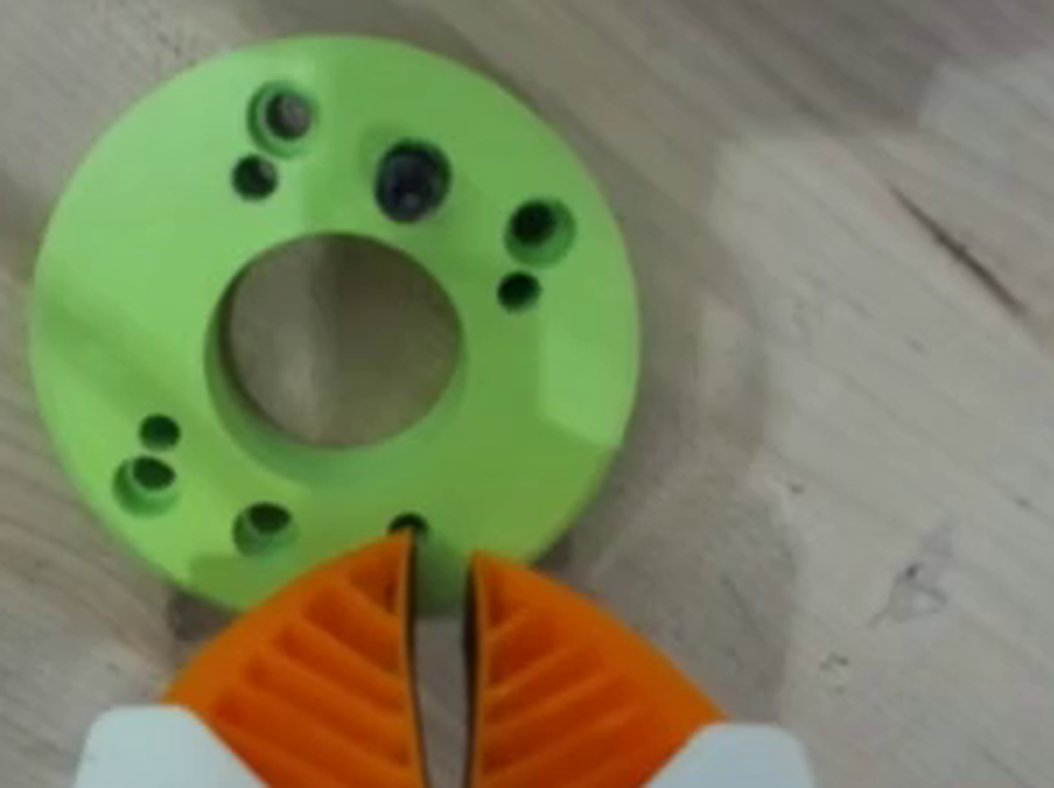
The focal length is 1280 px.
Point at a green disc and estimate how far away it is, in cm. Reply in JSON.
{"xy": [323, 134], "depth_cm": 17.3}
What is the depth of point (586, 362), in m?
0.187
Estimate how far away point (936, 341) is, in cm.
20.8
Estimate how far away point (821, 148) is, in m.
0.196
